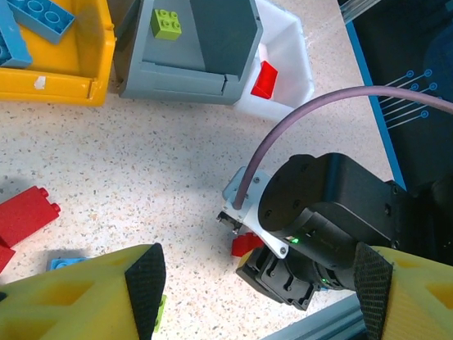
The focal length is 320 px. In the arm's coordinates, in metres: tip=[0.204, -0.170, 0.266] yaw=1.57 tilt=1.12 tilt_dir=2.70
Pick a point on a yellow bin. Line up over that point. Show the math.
Yellow bin: at (85, 52)
Spot straight below the gripper: (58, 290)
Offset right in the picture ≈ -0.039 m (as if seen from straight overhead; perspective puts the point's pixel right of the landing spot)
Offset up in the picture ≈ 0.219 m
Picture right, in the arm's axes = (cos(yaw), sin(yaw)) = (cos(1.57), sin(1.57)) = (0.001, 1.000)
Picture up, in the arm's axes = (-sin(yaw), cos(yaw)) = (-1.000, 0.001)
Move = offset right × picture right + offset up × picture up = -0.039 × (0.001, 1.000) + 0.219 × (-1.000, 0.001) = (-0.219, -0.039) m
Goal = tip + move = (0.204, -0.170) + (-0.219, -0.039) = (-0.015, -0.209) m
Length of the move = √((-0.219)² + (-0.039)²) = 0.222 m
Lined up to begin with (within 0.02 m)? 0.222 ≥ 0.02, so no
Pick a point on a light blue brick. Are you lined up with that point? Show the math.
Light blue brick: at (36, 11)
Spot straight below the gripper: (58, 290)
Offset right in the picture ≈ -0.089 m
Offset up in the picture ≈ 0.242 m
Picture right, in the arm's axes = (cos(yaw), sin(yaw)) = (cos(1.57), sin(1.57)) = (0.001, 1.000)
Picture up, in the arm's axes = (-sin(yaw), cos(yaw)) = (-1.000, 0.001)
Move = offset right × picture right + offset up × picture up = -0.089 × (0.001, 1.000) + 0.242 × (-1.000, 0.001) = (-0.242, -0.089) m
Goal = tip + move = (0.204, -0.170) + (-0.242, -0.089) = (-0.038, -0.259) m
Length of the move = √((-0.242)² + (-0.089)²) = 0.258 m
Lined up (within 0.02 m)? 0.258 ≥ 0.02, so no
